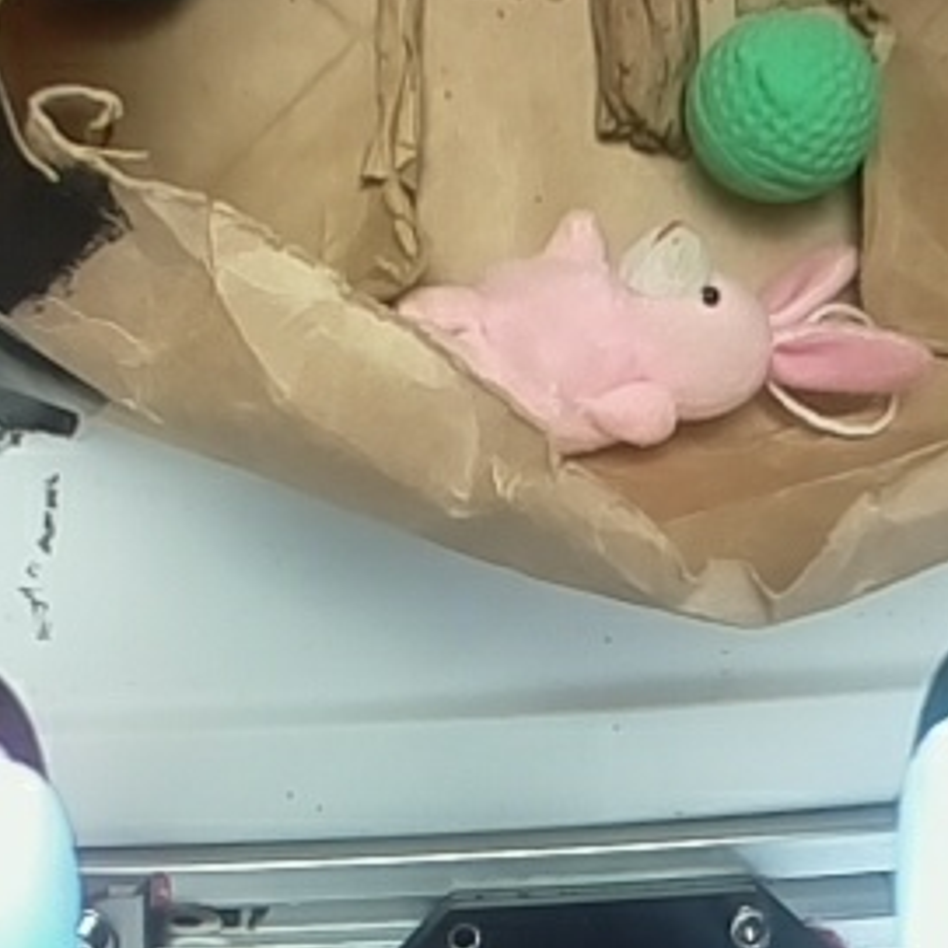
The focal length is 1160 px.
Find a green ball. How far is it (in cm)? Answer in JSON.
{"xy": [781, 106], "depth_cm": 22.9}
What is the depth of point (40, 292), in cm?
14.8
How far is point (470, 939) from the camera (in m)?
0.237
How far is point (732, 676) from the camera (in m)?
0.254
